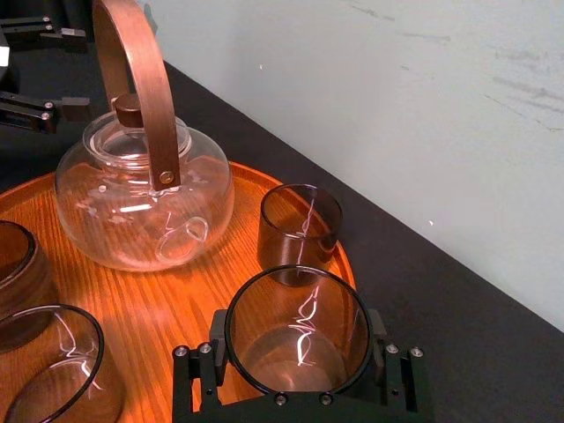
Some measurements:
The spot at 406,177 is 4.4 cm above the tabletop.
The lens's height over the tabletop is 23.6 cm.
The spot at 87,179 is 7.9 cm above the tabletop.
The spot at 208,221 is 5.1 cm above the tabletop.
